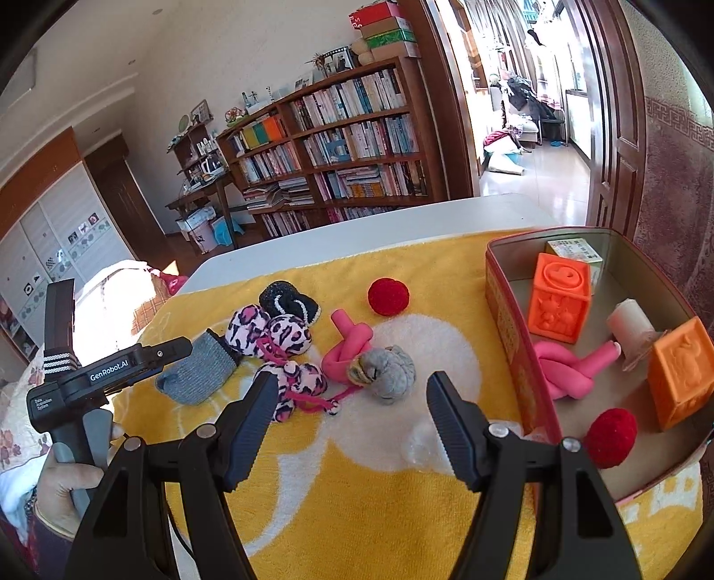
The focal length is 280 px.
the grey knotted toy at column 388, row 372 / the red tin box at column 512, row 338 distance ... 9.9 cm
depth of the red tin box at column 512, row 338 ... 18.0 cm
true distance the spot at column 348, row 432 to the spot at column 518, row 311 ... 15.5 cm
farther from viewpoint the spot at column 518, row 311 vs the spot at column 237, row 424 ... the spot at column 518, row 311
